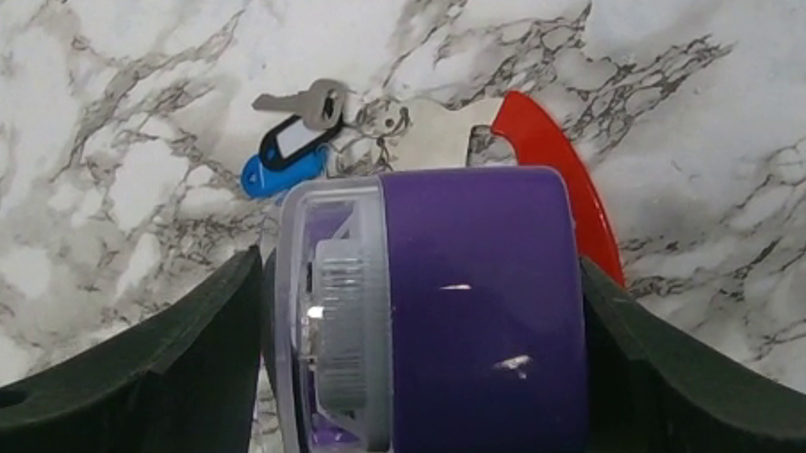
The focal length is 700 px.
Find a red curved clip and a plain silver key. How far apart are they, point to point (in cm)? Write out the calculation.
Red curved clip: at (537, 140), depth ≈ 28.6 cm
Plain silver key: at (318, 106), depth ≈ 32.8 cm
Gap across the image ≈ 10.0 cm
Depth gap = 32.8 − 28.6 = 4.2 cm
Total distance = √(gap across the image² + depth gap²) = √(10.0² + 4.2²) = 10.8 cm
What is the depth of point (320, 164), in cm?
32.6
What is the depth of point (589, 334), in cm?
12.3
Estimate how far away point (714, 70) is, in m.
0.26
